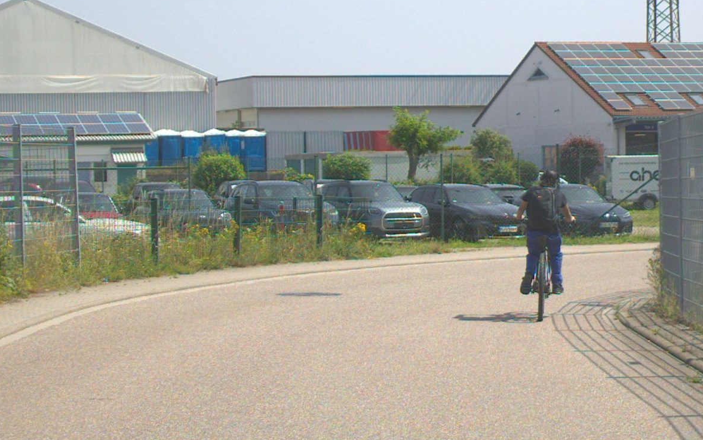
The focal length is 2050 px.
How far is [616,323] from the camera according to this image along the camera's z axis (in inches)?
832

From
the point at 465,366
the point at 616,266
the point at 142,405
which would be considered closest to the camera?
the point at 142,405

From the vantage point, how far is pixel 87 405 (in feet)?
43.9

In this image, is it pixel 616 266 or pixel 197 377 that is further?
pixel 616 266

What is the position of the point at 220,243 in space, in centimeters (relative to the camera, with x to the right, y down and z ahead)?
(-200, 35, 3141)

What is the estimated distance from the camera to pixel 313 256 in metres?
33.3

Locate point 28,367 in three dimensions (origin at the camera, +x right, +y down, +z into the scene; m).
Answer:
(-2.48, 1.12, 15.84)

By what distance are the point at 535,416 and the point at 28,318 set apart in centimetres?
875

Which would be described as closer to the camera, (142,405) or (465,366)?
(142,405)

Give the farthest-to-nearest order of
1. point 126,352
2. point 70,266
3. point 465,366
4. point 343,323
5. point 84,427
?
point 70,266
point 343,323
point 126,352
point 465,366
point 84,427

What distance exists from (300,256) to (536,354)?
15983 mm

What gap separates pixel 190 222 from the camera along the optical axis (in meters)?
31.1

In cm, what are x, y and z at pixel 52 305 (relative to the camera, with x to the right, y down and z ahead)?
(-327, 93, 2258)

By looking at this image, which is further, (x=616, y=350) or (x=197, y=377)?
(x=616, y=350)

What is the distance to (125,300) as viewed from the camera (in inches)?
952

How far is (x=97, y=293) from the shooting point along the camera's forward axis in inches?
974

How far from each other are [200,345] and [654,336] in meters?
4.39

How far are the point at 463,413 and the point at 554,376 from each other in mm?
2507

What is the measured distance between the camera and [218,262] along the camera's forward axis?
101 ft

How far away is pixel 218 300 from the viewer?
2438 centimetres

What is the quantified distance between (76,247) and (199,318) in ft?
20.6

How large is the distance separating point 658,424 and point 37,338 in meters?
7.76

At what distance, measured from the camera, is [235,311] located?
73.1ft
